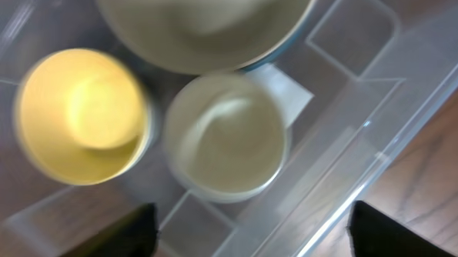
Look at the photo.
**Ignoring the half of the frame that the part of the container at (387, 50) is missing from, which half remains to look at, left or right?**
right

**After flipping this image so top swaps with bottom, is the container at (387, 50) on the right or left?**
right

